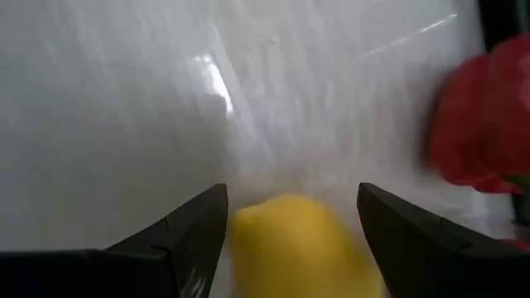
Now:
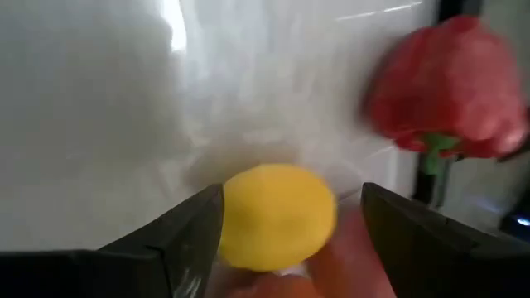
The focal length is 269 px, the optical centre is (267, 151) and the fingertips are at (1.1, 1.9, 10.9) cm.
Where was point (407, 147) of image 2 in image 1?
[495, 191]
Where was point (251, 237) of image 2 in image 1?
out of view
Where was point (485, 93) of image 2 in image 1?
out of view
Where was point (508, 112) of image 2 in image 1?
out of view
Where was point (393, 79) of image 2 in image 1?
[452, 118]
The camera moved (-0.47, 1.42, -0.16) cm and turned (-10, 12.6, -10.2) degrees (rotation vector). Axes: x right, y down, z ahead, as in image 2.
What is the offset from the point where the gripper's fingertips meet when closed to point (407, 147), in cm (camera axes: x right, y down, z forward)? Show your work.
Match in image 1: (495, 191)
Lens distortion: small
Corrected for the turn = (495, 191) rotated by (10, -12.6, 10.2) degrees = (400, 170)
Shift in y = 170 - 147 = 23 px
Pixels from centre = 170 - 151 = 19 px
Depth = (focal length · move down - pixels from centre · move ahead) / shift = (269 · 1.42 - 19 · (-0.16)) / 23 = (381.98 - (-3.04)) / 23 = 385.02 / 23 = 16.7 cm
Right of the camera = (x - centre x) · depth / focal length = (407 - 267) · 16.7 / 269 = 8.7 cm
Down from the camera = (y - centre y) · depth / focal length = (147 - 151) · 16.7 / 269 = -0.2 cm
Offset = (right, down, depth) - fingertips = (8.7, -0.2, 16.7) - (1.1, 1.9, 10.9) = (7.6, -2.1, 5.8) cm
Is that point where the fingertips would close? no
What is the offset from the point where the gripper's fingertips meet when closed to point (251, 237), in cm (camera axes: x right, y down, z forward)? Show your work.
Match in image 1: out of view, so can't triangulate
Depth by eye ≈ 11.9 cm
Right of the camera = (x - centre x) · depth / focal length = (251 - 267) · 11.9 / 269 = -0.7 cm
Down from the camera = (y - centre y) · depth / focal length = (237 - 151) · 11.9 / 269 = 3.8 cm
Offset = (right, down, depth) - fingertips = (-0.7, 3.8, 11.9) - (1.1, 1.9, 10.9) = (-1.8, 1.9, 1.0) cm
Is that point where the fingertips would close? no
